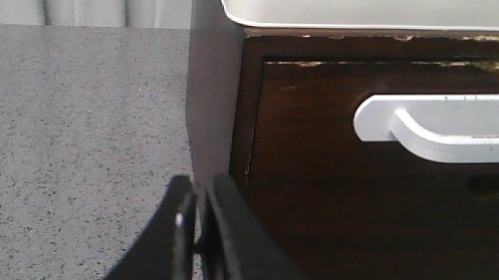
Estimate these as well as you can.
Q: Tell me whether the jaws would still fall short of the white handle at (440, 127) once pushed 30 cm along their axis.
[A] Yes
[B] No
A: [B]
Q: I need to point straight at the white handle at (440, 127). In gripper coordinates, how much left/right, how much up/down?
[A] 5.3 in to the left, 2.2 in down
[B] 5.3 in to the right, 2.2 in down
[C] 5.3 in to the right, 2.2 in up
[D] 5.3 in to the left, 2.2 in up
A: [B]
